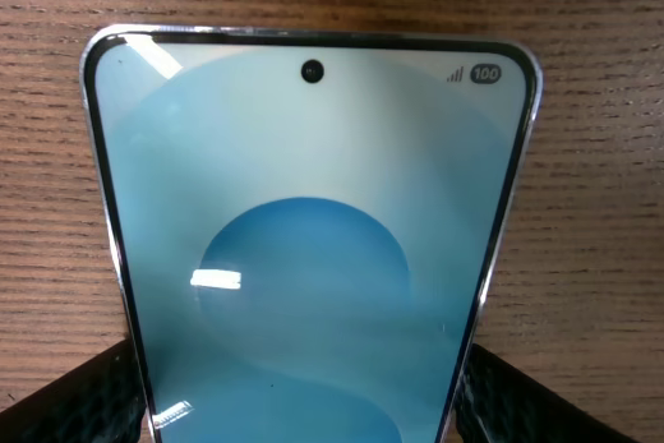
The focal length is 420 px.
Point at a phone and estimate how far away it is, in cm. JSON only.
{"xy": [308, 152], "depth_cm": 6.7}
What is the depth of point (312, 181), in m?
0.069
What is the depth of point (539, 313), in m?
0.096
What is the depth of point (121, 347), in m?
0.087
